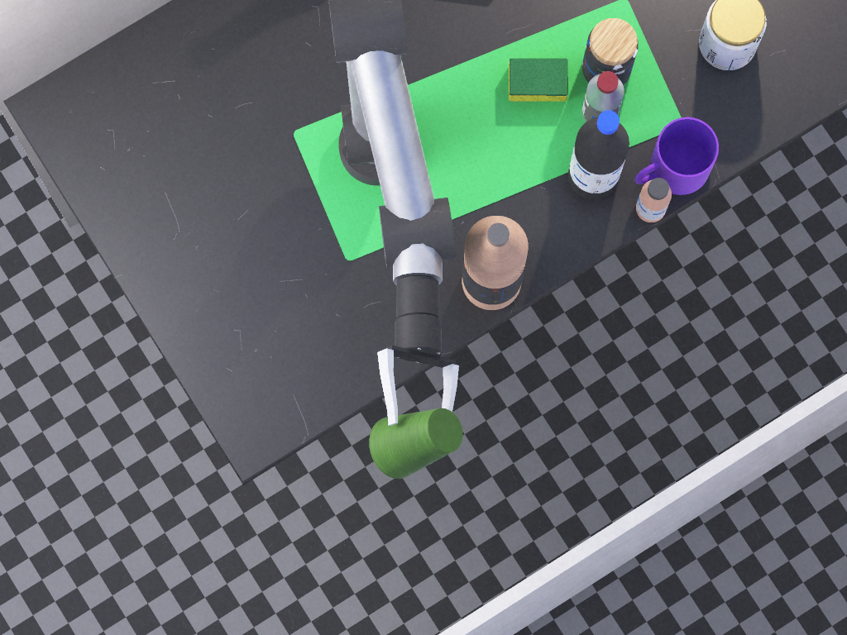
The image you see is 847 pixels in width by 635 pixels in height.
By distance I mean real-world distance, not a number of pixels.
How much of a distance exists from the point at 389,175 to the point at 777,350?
4.400 ft

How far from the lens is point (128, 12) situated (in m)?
3.78

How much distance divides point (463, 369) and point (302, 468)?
33.9 cm

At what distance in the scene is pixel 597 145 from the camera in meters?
3.56

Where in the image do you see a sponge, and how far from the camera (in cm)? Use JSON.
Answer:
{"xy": [538, 79], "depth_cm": 377.5}

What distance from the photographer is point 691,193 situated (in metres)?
3.78

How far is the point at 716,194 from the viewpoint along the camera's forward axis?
15.150 feet

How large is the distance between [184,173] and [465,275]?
465 mm

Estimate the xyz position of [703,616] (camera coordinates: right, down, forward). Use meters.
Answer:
(0.493, 0.526, 4.470)

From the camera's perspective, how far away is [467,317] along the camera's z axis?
12.284 feet

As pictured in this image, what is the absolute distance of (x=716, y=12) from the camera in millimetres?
3701

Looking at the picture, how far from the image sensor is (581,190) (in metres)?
3.74

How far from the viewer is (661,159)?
3.68m

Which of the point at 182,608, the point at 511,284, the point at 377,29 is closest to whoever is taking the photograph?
the point at 377,29

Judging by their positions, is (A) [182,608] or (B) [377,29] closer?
(B) [377,29]

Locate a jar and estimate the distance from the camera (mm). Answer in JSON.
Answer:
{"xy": [610, 50], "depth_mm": 3675}

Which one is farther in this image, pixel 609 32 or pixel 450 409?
pixel 609 32

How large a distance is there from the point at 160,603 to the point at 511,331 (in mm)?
791

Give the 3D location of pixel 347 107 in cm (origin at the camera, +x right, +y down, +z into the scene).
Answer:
(-10.9, -30.3, 367.0)
